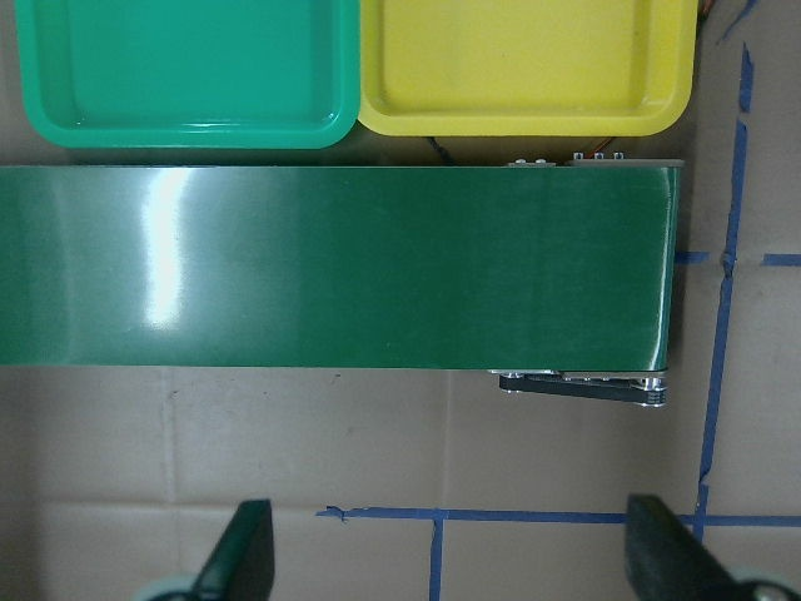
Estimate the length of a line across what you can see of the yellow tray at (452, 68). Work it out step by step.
True span ≈ 25.2 cm
Edge pixels: (362, 67), (691, 67)
Span in the image = 691 − 362 = 329 px
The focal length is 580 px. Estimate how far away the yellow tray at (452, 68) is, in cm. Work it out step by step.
Depth = focal length × true span / span in the image = 580 × 25.2 / 329 = 44.4 cm
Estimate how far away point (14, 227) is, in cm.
42.0
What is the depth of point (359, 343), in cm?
43.1
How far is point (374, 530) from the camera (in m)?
0.535
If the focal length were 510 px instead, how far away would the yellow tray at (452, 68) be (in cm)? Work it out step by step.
Depth = focal length × true span / span in the image = 510 × 25.2 / 329 = 39.1 cm
